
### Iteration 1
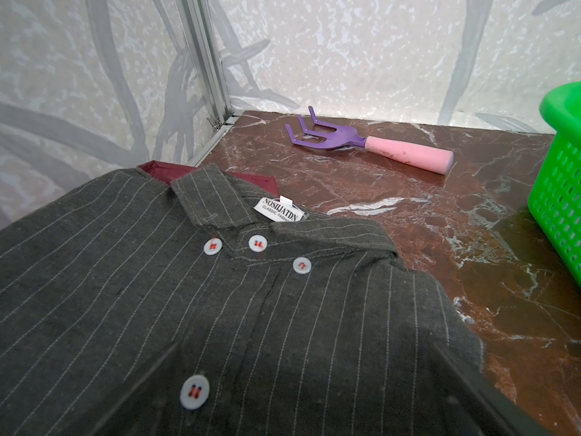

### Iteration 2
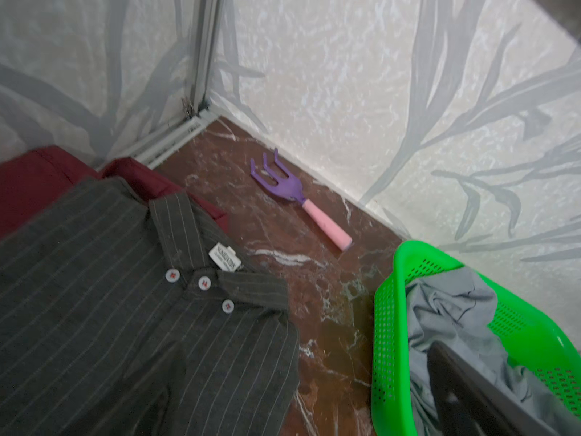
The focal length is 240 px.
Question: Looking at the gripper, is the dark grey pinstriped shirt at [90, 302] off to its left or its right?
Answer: Left, as far as I can tell.

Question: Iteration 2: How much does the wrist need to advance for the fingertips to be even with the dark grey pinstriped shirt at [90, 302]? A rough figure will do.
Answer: Close to 3 inches.

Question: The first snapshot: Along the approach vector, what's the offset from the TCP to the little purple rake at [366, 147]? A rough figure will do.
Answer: About 10 inches.

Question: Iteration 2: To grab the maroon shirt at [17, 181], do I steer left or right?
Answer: From what I can see, left.

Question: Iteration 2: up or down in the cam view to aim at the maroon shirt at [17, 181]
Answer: That's a move up.

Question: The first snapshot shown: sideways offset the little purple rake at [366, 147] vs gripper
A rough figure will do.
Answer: 3 inches right.

